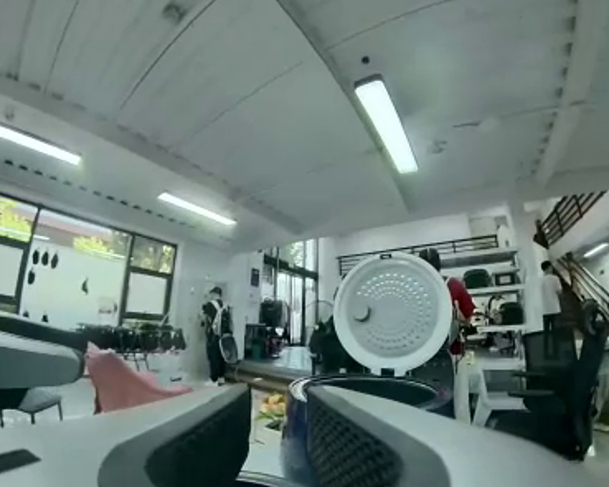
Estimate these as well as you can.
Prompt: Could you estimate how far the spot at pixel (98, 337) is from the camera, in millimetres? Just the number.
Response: 2124

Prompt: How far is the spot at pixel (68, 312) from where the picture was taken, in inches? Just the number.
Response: 108.1

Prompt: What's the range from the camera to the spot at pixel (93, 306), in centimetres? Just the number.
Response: 309.2

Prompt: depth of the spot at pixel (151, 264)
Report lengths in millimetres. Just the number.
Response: 4085

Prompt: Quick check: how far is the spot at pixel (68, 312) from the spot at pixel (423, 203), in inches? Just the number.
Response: 221.7

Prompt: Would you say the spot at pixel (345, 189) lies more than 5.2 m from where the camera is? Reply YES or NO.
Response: NO

